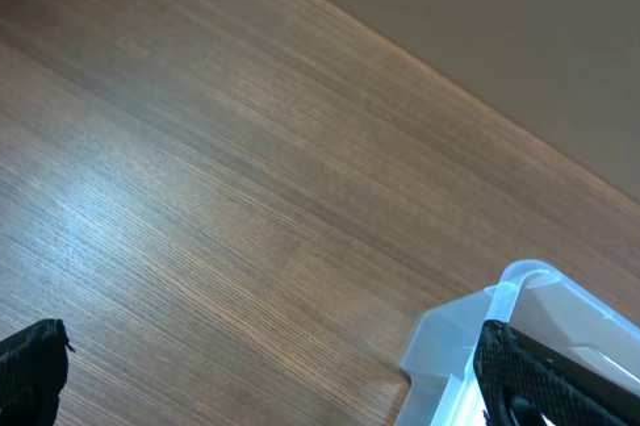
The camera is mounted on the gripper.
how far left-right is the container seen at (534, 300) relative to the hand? right 7.4 in
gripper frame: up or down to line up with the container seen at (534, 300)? down
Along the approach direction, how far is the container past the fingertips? 6.7 in
